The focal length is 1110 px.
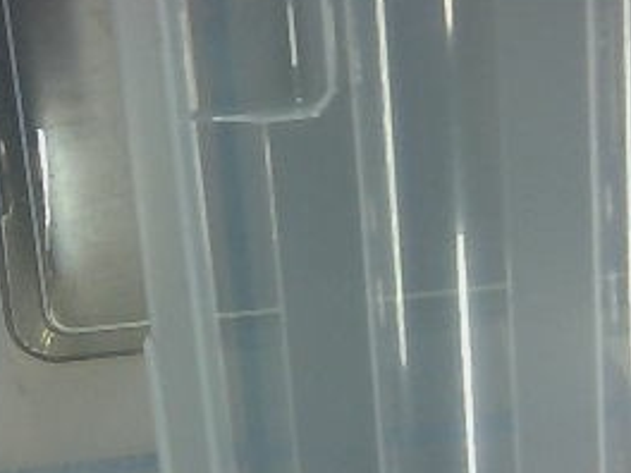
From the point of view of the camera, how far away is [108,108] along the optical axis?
0.438 meters

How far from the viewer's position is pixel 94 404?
0.468 m

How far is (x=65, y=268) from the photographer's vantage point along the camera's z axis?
452 millimetres

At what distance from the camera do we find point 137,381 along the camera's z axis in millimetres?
469
